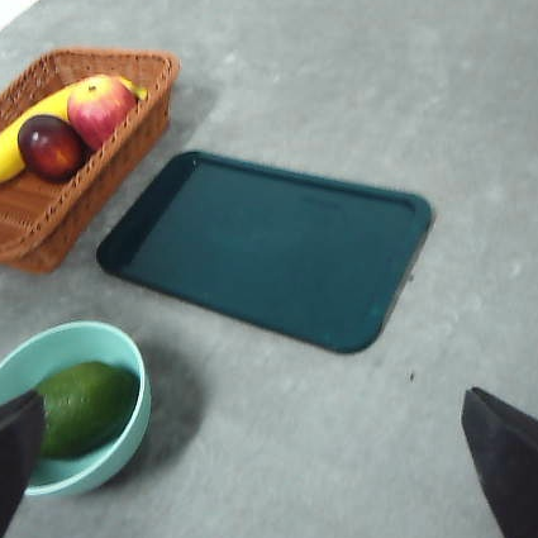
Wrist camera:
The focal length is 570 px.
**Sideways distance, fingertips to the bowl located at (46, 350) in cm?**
left: 15.1

